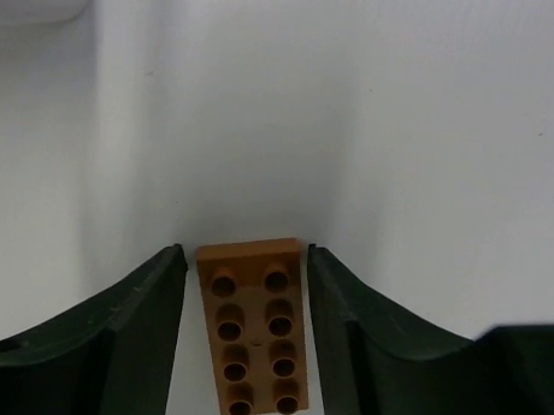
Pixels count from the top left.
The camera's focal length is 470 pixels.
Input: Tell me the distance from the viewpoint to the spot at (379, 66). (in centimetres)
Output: 13.1 centimetres
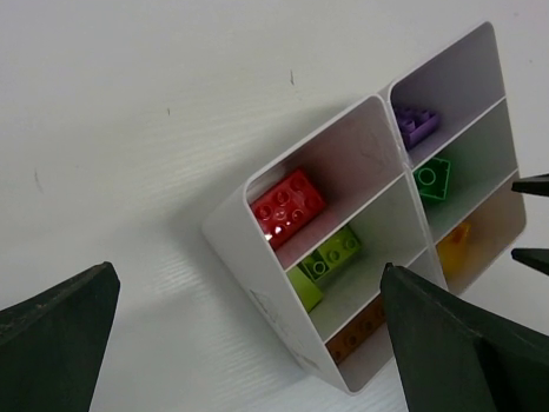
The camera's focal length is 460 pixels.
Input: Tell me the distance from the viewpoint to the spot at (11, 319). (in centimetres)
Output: 9.6 centimetres
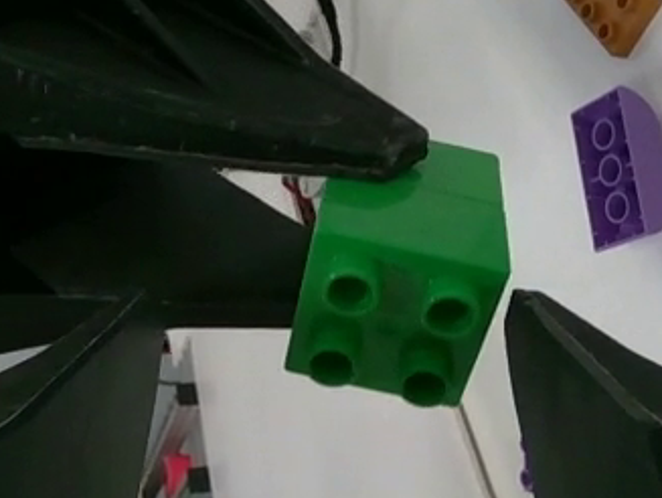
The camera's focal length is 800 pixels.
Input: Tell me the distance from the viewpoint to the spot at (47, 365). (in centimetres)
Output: 10.6 centimetres
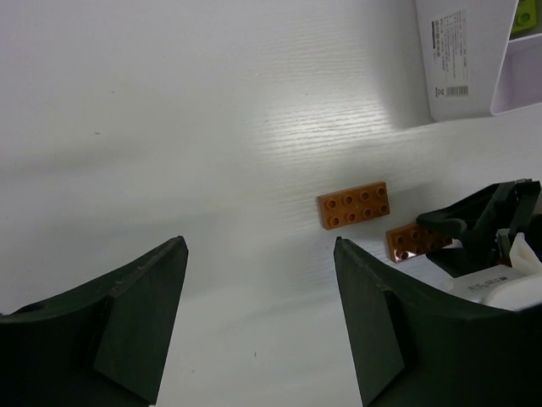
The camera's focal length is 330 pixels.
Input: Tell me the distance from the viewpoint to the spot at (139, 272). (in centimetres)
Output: 10.2 centimetres
